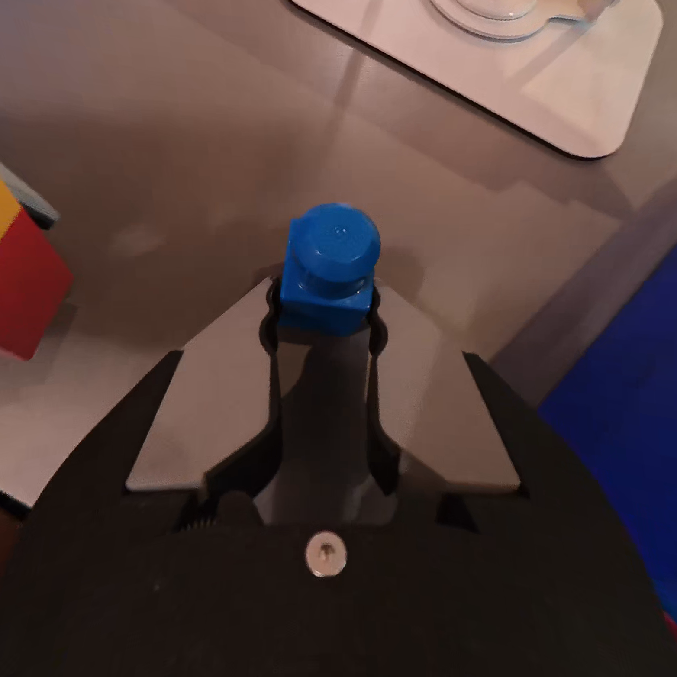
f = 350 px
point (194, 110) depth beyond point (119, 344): 2.6 cm
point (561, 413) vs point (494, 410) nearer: Point (494, 410)
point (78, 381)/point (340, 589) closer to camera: Point (340, 589)
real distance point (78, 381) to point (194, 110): 13.8 cm
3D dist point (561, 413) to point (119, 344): 18.0 cm
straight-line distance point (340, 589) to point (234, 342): 6.4 cm
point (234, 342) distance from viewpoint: 9.6 cm
